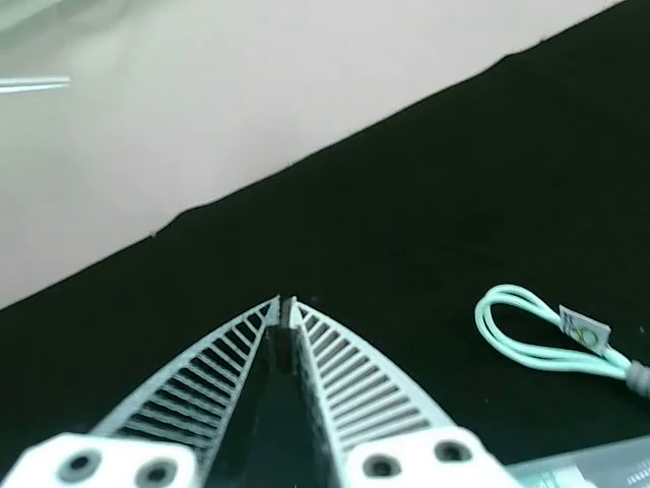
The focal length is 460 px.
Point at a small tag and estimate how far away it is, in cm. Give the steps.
Position in the image: (584, 330)
Edges: (577, 340), (587, 317)
Apparent size = sqrt((587 - 577)**2 + (340 - 317)**2) = 25 px
True size ~ 1.6 cm
Distance from the camera = focal length * true size / apparent size = 460 * 1.6 / 25 = 29.4 cm
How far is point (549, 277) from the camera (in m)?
0.32
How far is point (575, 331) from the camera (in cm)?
28.9
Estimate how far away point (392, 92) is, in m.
0.52
